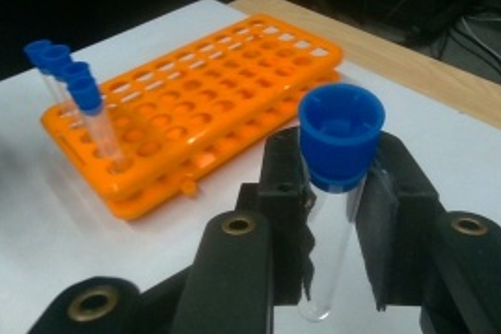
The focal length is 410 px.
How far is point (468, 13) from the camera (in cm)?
184.4
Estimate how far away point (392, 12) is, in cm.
150.7
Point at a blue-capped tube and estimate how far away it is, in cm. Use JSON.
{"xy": [82, 88], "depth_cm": 23.0}
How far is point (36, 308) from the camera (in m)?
0.254
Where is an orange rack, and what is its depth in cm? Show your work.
Location: (207, 99)
Endpoints: (79, 171), (340, 48)
Span in the image = sqrt((340 - 79)^2 + (171 - 48)^2) = 289 px
True span ≈ 24.0 cm
Depth = focal length * true span / span in the image = 410 * 24.0 / 289 = 34.0 cm
